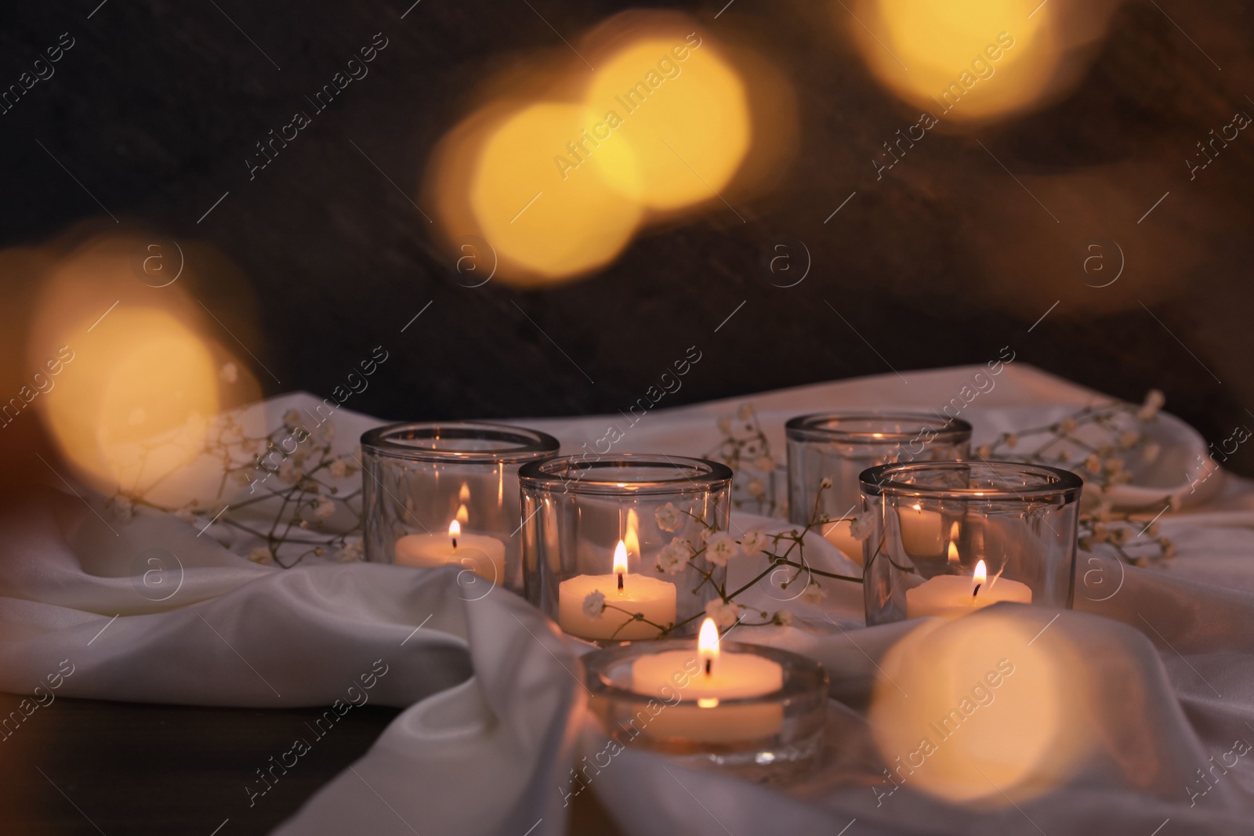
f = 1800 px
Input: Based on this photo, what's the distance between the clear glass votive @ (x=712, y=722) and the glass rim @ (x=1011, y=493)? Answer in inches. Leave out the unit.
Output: 5.3
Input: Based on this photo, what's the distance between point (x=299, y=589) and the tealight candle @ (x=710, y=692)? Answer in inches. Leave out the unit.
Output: 5.9
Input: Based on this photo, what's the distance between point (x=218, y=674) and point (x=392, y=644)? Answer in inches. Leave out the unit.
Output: 2.1
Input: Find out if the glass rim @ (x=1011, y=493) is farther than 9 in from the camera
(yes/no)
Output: Yes.
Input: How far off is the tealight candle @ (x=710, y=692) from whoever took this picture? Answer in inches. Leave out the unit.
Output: 18.0
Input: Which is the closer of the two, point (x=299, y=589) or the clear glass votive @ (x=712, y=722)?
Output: clear glass votive @ (x=712, y=722)
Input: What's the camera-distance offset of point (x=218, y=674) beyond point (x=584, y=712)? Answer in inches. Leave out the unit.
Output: 2.7
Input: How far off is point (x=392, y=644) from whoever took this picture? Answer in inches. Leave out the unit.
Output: 20.5
